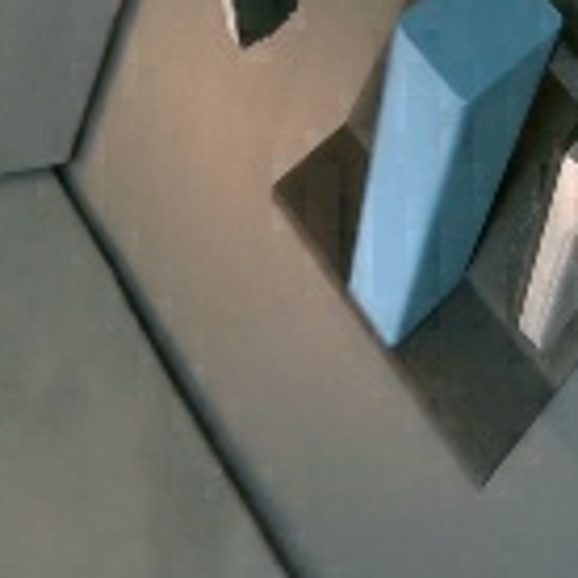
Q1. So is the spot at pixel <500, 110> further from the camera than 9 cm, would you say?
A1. yes

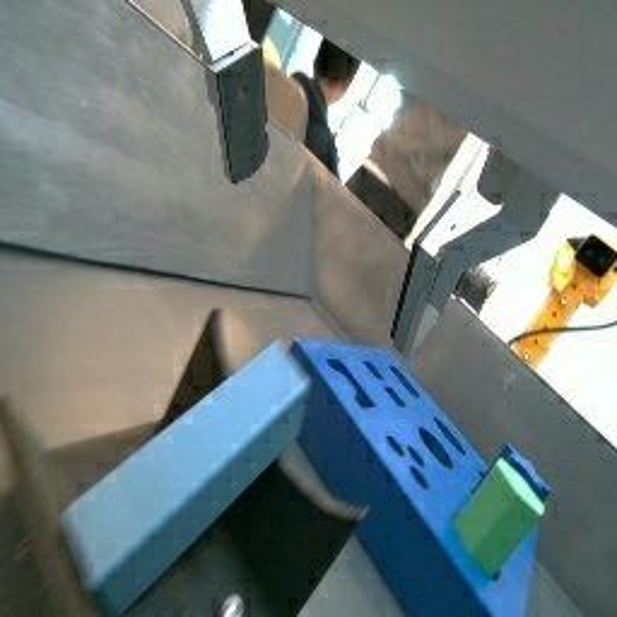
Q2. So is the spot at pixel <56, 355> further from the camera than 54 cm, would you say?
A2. no

